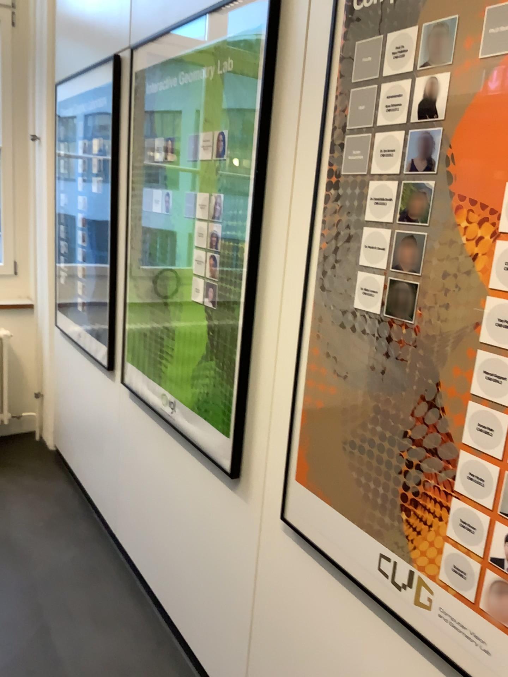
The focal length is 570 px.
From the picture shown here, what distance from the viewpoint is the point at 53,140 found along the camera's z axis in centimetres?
319

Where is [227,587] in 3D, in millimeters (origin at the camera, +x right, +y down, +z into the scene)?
(-79, 795, 1761)

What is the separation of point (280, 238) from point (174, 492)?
1.10m

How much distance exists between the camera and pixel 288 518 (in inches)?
55.9

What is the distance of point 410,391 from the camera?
1.05 meters

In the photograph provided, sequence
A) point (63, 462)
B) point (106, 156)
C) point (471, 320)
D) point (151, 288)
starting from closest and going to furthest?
point (471, 320)
point (151, 288)
point (106, 156)
point (63, 462)

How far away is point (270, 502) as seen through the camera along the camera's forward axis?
1.52 m

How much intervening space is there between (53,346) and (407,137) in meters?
2.95

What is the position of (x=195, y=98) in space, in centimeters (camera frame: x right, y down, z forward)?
(-17, -71, 172)

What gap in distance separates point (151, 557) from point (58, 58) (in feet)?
8.38

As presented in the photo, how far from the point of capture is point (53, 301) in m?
3.42

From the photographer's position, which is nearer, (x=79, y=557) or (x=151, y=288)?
(x=151, y=288)

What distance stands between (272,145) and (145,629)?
1813 millimetres

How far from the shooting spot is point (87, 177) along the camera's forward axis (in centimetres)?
267

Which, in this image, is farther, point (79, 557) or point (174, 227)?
point (79, 557)

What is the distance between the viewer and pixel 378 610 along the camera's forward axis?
1.18 meters

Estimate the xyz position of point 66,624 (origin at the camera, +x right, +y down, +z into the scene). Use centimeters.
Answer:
(-71, 111, 216)

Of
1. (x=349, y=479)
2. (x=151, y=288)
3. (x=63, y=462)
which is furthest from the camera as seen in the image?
(x=63, y=462)

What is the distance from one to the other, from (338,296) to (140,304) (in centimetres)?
117

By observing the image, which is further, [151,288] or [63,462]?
[63,462]

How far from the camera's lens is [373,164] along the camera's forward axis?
1102 millimetres

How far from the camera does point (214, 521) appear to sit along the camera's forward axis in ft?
5.95

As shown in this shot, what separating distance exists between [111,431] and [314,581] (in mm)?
1518
